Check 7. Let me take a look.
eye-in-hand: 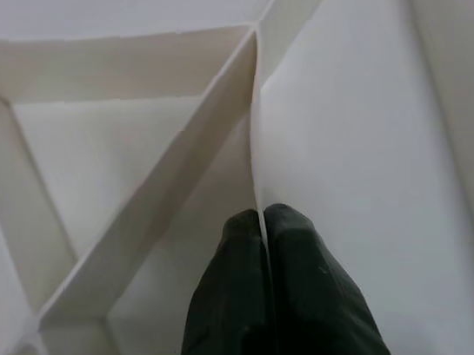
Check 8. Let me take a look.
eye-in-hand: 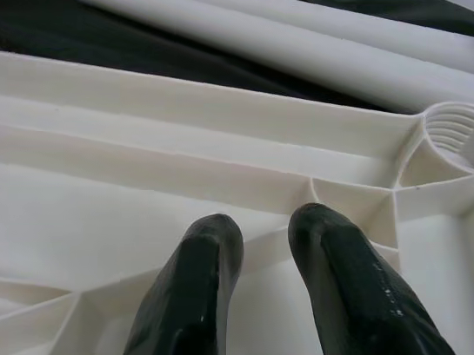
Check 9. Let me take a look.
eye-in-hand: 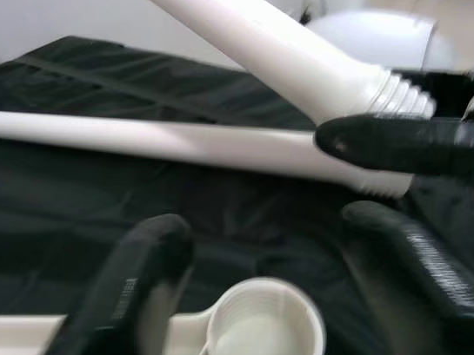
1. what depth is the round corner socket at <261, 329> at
7.0 in
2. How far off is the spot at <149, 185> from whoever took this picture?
10.5 in
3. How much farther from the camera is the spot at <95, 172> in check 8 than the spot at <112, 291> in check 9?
3.6 in
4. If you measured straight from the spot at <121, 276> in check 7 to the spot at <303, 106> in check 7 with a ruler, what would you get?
3.1 in
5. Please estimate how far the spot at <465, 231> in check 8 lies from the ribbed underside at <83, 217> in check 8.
6.1 in
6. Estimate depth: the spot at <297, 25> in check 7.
4.9 in
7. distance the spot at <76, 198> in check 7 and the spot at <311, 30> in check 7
4.0 in
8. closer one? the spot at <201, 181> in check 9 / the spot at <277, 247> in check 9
the spot at <277, 247> in check 9
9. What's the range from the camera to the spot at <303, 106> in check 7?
4.7 in
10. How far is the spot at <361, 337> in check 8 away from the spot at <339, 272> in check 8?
0.5 in
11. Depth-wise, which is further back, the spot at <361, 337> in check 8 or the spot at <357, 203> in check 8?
the spot at <357, 203> in check 8
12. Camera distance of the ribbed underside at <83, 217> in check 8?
5.8 in
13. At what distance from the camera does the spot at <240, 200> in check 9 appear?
10.0 in
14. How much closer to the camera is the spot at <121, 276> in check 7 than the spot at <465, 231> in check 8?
1.5 in
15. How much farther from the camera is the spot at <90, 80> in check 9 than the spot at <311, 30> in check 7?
10.6 in
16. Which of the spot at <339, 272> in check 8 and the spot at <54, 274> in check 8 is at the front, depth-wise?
the spot at <339, 272> in check 8
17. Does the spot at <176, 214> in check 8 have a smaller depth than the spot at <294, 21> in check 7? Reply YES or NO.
NO
